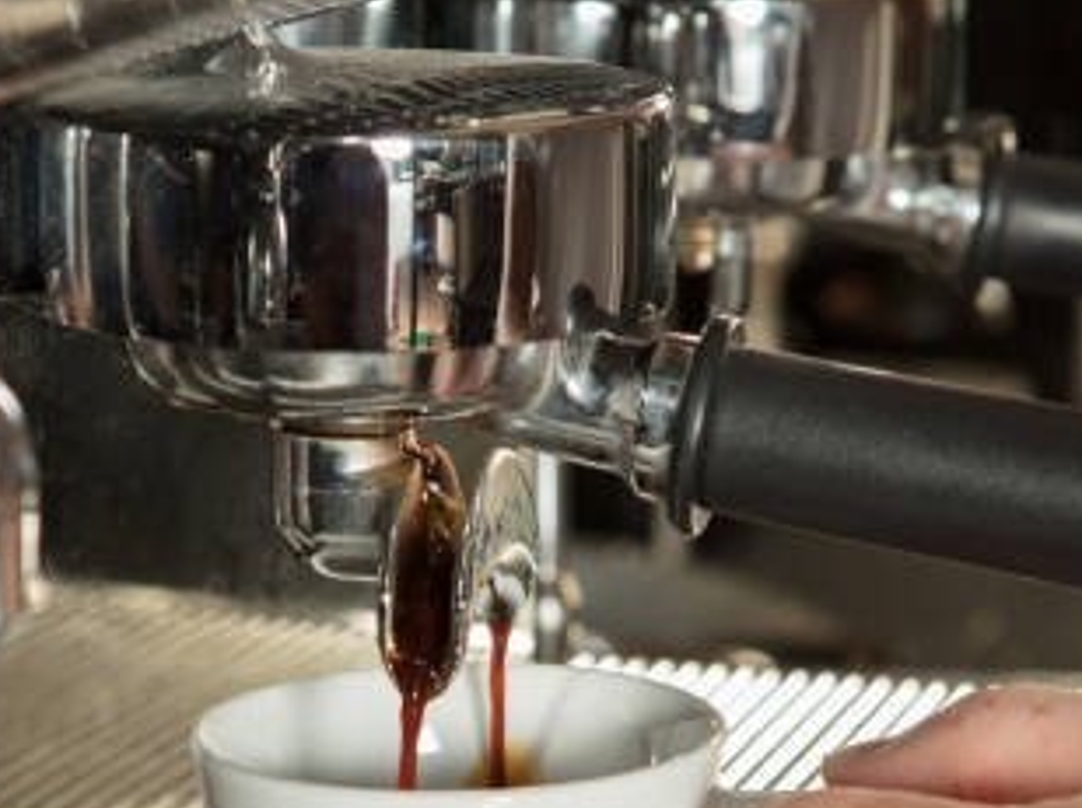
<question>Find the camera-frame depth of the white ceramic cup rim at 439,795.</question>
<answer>49.7 centimetres</answer>
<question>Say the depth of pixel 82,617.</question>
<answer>58.4 centimetres</answer>
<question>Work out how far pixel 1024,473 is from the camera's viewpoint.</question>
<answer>49.7 centimetres</answer>
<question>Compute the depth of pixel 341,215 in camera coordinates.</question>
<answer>46.8 centimetres</answer>
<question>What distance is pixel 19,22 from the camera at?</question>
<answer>42.9 centimetres</answer>
